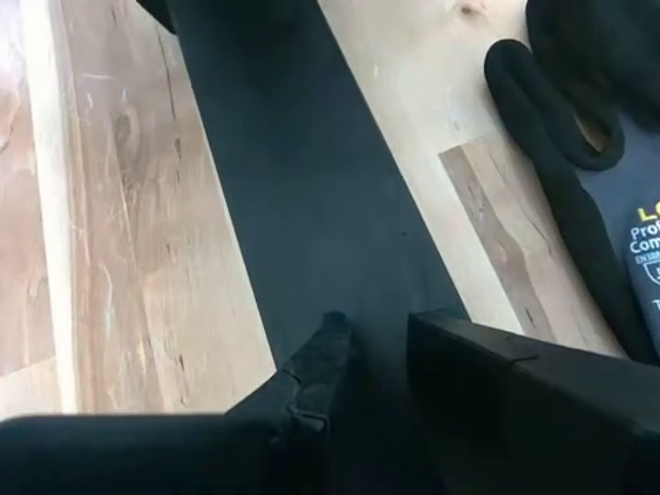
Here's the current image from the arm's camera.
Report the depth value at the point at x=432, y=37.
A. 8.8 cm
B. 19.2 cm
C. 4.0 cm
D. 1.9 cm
B.
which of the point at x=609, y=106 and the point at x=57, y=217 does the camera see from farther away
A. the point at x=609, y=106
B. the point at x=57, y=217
B.
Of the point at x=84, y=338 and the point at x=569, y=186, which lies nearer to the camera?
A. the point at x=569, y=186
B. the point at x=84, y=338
A.
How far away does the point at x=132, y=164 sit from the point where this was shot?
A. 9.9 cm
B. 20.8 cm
B.
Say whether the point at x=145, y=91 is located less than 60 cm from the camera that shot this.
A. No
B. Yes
B.
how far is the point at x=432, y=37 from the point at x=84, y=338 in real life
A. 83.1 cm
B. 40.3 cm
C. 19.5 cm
C.
